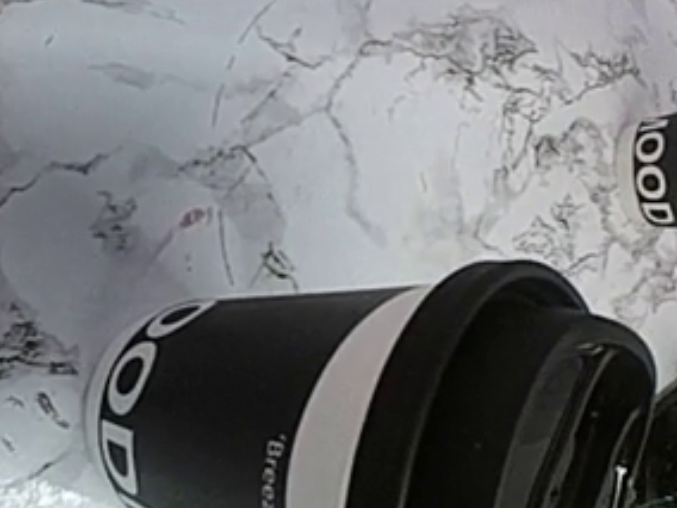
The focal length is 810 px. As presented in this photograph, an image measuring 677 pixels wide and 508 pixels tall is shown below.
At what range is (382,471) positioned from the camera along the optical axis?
11.9cm

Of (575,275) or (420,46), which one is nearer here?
(420,46)

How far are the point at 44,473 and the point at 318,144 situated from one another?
0.461 ft

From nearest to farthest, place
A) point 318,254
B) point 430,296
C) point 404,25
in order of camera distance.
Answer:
point 430,296 < point 318,254 < point 404,25

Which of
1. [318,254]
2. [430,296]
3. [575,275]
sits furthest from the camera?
[575,275]

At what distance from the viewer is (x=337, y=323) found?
148 mm

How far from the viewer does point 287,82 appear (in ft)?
0.861

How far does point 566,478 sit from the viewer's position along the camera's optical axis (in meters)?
0.140

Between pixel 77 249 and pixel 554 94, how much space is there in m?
0.276

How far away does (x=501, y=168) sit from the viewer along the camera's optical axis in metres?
0.359

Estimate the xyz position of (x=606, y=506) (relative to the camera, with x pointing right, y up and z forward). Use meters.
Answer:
(0.056, -0.052, 0.156)

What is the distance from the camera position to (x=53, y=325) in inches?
7.90

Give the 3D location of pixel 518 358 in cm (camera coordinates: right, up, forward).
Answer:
(2.9, -1.7, 12.8)

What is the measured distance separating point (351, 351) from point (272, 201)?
12.8 centimetres

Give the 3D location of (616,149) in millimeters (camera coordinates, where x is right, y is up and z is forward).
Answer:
(165, 61, 455)

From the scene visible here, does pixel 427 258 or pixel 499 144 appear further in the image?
pixel 499 144

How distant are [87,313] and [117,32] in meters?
0.079

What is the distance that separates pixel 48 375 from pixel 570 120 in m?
0.308

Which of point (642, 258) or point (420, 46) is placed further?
point (642, 258)

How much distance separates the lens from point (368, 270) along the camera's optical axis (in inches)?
11.48

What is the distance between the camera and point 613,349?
0.475 ft

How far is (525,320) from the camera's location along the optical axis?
0.445 ft
